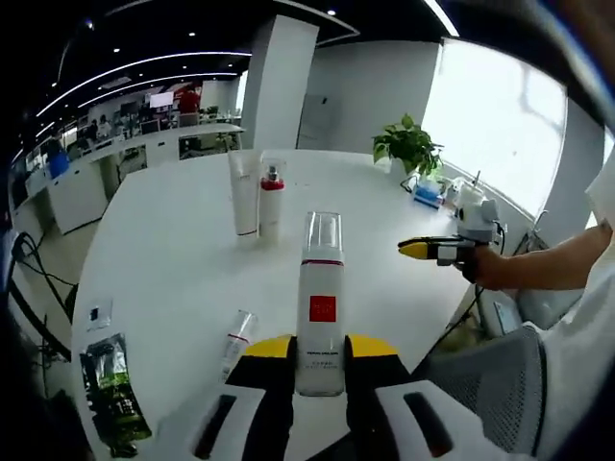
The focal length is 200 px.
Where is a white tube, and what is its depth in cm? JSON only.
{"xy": [244, 162], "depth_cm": 29.5}
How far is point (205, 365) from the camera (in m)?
0.188
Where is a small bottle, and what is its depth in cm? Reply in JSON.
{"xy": [272, 182], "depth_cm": 33.3}
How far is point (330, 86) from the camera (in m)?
2.606
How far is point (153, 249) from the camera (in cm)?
31.6
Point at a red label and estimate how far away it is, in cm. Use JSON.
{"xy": [321, 304], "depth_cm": 10.9}
